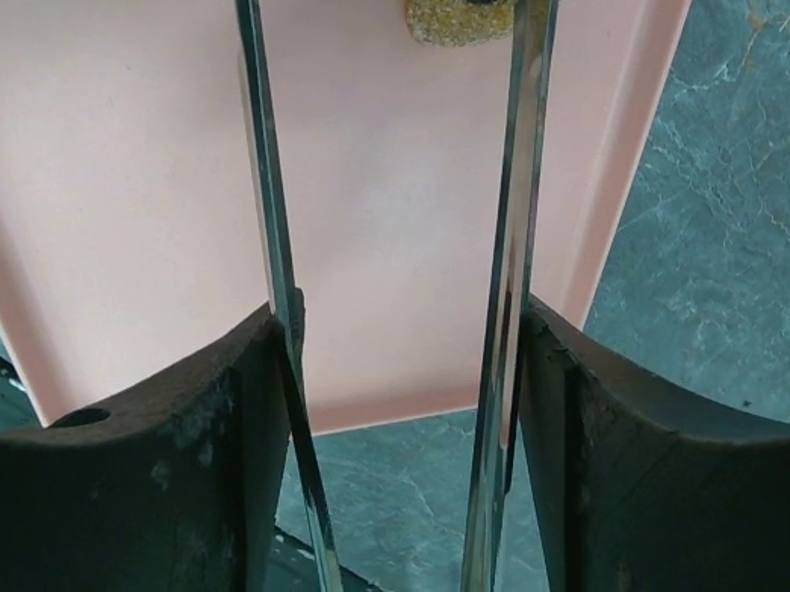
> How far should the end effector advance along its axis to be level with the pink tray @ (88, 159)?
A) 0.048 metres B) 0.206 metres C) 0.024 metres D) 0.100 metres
A) 0.048 metres
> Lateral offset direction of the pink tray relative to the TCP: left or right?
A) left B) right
A) left
